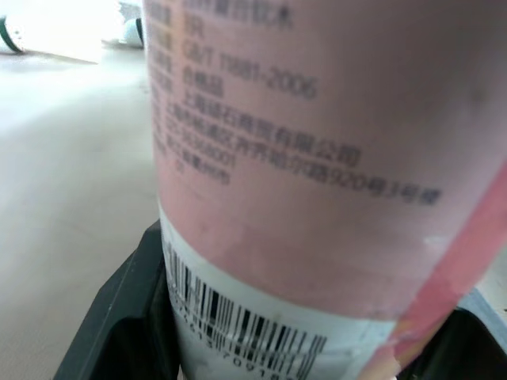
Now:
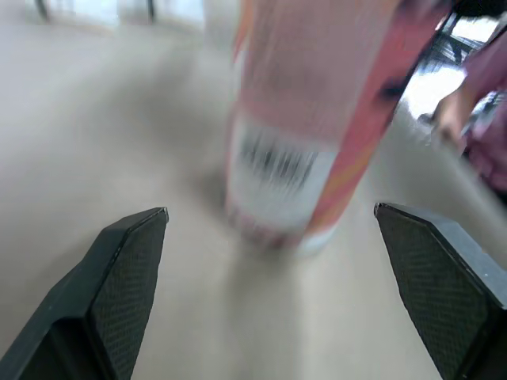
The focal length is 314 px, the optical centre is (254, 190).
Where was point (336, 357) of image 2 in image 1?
out of view
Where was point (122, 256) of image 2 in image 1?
on the gripper
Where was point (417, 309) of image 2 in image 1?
on the gripper
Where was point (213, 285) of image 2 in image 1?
out of view
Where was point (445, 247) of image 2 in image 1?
on the gripper
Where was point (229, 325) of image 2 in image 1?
out of view
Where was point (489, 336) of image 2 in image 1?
on the gripper
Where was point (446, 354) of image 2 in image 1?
on the gripper
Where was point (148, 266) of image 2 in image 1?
on the gripper
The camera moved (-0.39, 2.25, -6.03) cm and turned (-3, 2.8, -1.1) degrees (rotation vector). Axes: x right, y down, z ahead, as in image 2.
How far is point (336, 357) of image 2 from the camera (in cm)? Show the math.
Same point in image 1: out of view, so can't triangulate
Depth ≈ 11.2 cm
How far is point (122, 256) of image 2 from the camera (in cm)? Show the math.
Same point in image 1: it moves with the camera, so can't triangulate
Depth ≈ 6.9 cm
